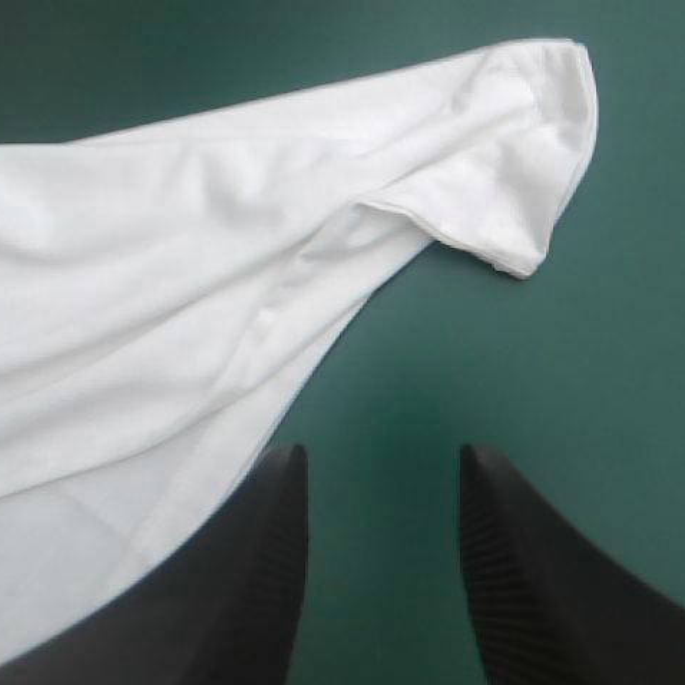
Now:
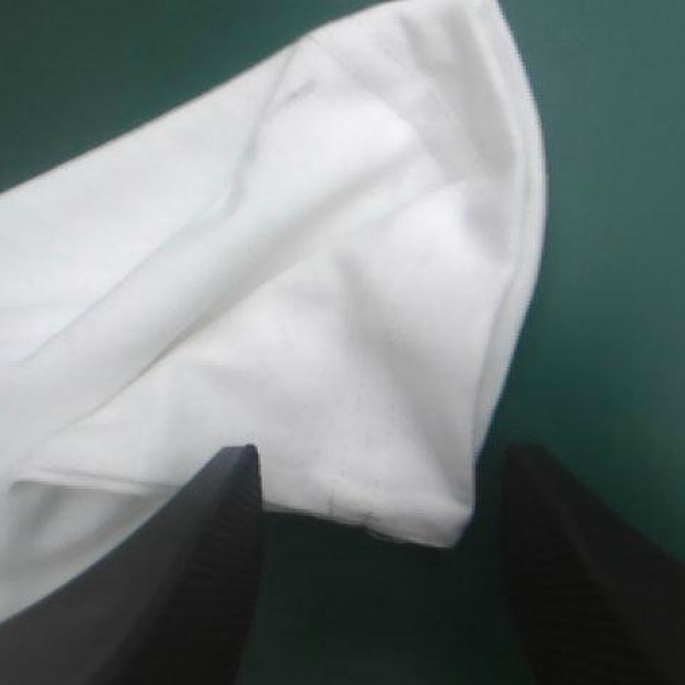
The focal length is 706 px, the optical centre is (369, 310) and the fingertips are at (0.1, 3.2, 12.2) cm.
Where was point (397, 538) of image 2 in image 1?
[508, 267]
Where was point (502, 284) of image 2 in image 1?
[577, 160]
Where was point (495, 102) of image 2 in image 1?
[580, 90]
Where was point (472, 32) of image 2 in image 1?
[574, 60]
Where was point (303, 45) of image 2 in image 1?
[495, 48]
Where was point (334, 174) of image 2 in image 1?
[498, 109]
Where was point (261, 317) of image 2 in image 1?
[461, 164]
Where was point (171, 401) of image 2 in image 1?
[421, 189]
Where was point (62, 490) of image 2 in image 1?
[370, 215]
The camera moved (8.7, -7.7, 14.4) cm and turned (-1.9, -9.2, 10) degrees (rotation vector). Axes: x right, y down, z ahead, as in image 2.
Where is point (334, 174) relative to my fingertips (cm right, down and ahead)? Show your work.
In image 1: (498, 109)
Lens distortion: small
Corrected for the turn = (498, 109) rotated by (1.9, 9.2, -10) degrees = (580, 44)
Shift in x = 580 - 334 = 246 px
Pixels from centre = 580 - 369 = 211 px
Depth = (focal length × move right - pixels from centre × move ahead) / shift = (706 × 8.7 - 211 × 14.4) / 246 = (6142.2 - 3038.4) / 246 = 3103.8 / 246 = 12.6 cm
Right of the camera = (x - centre x) × depth / focal length = (334 - 369) × 12.6 / 706 = -0.6 cm
Down from the camera = (y - centre y) × depth / focal length = (174 - 310) × 12.6 / 706 = -2.4 cm
From the fingertips = (right, down, depth) - fingertips = (-0.6, -2.4, 12.6) - (0.1, 3.2, 12.2) = (-0.7, -5.6, 0.4) cm
Would the fingertips close on that exact spot? no
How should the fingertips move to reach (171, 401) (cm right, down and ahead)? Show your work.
In image 1: (421, 189)
Lens distortion: small
Corrected for the turn = (421, 189) rotated by (1.9, 9.2, -10) degrees = (513, 144)
Shift in x = 513 - 171 = 342 px
Pixels from centre = 513 - 369 = 144 px
Depth = (focal length × move right - pixels from centre × move ahead) / shift = (706 × 8.7 - 144 × 14.4) / 342 = (6142.2 - 2073.6) / 342 = 4068.6 / 342 = 11.9 cm
Right of the camera = (x - centre x) × depth / focal length = (171 - 369) × 11.9 / 706 = -3.3 cm
Down from the camera = (y - centre y) × depth / focal length = (401 - 310) × 11.9 / 706 = 1.5 cm
From the fingertips = (right, down, depth) - fingertips = (-3.3, 1.5, 11.9) - (0.1, 3.2, 12.2) = (-3.4, -1.7, -0.3) cm
Would the fingertips close on that exact spot? maybe
